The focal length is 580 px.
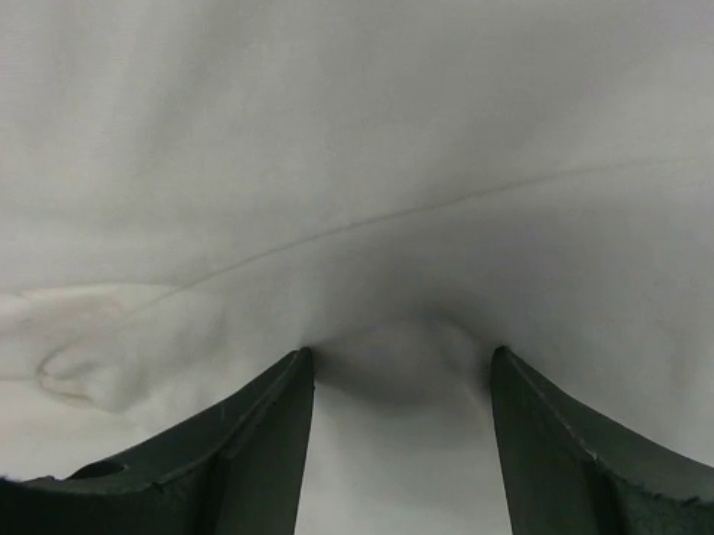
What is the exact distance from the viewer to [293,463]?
0.124 metres

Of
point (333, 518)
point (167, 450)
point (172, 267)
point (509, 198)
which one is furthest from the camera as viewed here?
point (333, 518)

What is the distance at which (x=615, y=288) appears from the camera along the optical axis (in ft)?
0.453

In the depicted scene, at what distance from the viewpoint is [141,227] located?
0.509 ft

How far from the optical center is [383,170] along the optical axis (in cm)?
13.7

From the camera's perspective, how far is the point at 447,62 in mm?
125

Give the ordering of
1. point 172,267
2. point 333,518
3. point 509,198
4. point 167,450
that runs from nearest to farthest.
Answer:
point 167,450, point 509,198, point 172,267, point 333,518

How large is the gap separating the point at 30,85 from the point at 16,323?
7.0 centimetres

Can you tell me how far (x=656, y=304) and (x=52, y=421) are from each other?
0.183m

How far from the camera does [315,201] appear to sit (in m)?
0.143

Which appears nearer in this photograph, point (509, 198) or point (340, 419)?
point (509, 198)

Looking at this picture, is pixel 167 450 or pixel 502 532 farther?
pixel 502 532

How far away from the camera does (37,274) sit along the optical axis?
0.546 ft

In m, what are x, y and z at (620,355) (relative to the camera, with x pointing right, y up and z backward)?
(0.069, -0.023, -0.145)

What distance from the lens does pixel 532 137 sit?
0.128m

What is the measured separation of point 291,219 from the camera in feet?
0.481

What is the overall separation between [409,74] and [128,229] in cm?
8.3

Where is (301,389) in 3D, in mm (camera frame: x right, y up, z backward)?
(-13, -28, -133)

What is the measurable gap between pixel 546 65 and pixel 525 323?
0.063 metres

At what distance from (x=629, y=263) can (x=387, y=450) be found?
8.7cm

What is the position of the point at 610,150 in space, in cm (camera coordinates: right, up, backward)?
(5.7, 2.6, -12.6)

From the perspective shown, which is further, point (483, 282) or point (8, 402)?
point (8, 402)

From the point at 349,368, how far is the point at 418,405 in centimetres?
2.2
